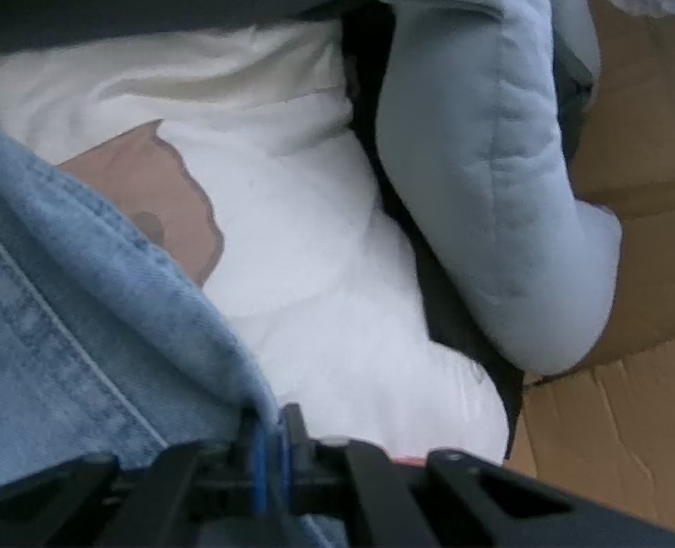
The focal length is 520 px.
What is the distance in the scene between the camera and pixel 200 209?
0.628 ft

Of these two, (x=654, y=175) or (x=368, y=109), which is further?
(x=654, y=175)

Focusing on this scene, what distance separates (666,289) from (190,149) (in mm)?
380

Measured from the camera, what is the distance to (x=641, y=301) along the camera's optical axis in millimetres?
382

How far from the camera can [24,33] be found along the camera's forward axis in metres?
0.152

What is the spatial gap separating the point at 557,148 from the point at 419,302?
10.0 cm

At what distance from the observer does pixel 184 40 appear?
19.0 centimetres

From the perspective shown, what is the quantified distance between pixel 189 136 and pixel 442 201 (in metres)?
0.116

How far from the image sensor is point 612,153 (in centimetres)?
36.8

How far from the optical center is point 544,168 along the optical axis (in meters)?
0.216

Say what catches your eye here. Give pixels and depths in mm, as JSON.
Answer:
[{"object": "grey plush toy", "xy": [489, 138], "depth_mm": 208}, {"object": "white pillow", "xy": [307, 194], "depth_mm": 227}]

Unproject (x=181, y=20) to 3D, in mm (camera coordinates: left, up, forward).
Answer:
(60, 103, 182)

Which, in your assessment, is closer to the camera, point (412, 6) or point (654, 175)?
point (412, 6)

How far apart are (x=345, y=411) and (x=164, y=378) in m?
0.083

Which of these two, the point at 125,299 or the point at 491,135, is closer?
the point at 125,299

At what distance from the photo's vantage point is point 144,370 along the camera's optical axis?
13.1 centimetres

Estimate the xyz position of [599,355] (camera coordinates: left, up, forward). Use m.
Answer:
(-0.236, -0.071, 0.412)

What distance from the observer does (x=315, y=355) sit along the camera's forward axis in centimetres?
19.3
